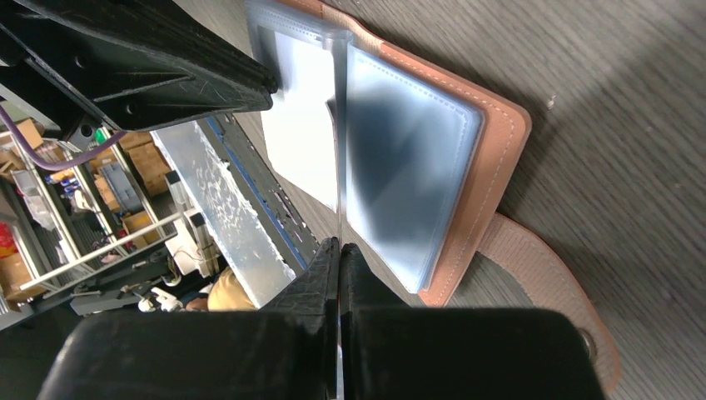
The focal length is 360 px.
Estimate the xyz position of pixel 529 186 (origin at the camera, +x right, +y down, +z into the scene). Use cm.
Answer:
(5.6, -0.6, 11.1)

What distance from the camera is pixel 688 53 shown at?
0.070m

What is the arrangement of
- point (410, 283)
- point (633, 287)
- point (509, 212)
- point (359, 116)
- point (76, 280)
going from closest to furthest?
point (633, 287) → point (509, 212) → point (359, 116) → point (410, 283) → point (76, 280)

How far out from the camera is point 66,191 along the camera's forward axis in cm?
337.0

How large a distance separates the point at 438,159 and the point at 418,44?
39mm

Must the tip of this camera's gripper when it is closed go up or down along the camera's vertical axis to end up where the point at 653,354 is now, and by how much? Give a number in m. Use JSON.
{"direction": "down", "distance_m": 0.025}

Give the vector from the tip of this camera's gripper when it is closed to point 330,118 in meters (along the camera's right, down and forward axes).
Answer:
(-0.005, -0.055, 0.006)

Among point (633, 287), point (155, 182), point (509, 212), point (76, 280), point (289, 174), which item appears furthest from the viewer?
point (155, 182)

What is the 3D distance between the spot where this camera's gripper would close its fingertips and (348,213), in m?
0.041

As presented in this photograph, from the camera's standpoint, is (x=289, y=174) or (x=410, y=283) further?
(x=289, y=174)

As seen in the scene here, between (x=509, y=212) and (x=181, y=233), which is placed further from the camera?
(x=181, y=233)

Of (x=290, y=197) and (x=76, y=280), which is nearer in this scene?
(x=290, y=197)

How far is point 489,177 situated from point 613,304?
5.2 centimetres

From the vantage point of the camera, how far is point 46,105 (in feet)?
0.528

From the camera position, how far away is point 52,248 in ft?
10.564

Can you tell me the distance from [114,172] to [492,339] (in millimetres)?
4080

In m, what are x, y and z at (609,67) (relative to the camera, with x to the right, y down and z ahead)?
(0.059, -0.031, 0.080)

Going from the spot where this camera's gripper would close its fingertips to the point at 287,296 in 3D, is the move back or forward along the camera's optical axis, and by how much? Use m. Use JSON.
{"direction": "back", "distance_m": 0.062}

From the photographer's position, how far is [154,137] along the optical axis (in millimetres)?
810

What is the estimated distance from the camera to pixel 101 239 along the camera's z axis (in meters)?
3.326

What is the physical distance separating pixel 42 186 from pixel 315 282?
4.250m

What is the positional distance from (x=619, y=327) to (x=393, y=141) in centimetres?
9.3

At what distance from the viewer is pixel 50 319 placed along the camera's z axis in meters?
3.798

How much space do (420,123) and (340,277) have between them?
0.056 m

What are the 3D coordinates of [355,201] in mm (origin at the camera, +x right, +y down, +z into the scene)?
(3, -2, 177)

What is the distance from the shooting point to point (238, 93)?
0.166m

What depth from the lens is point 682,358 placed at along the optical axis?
0.320 feet
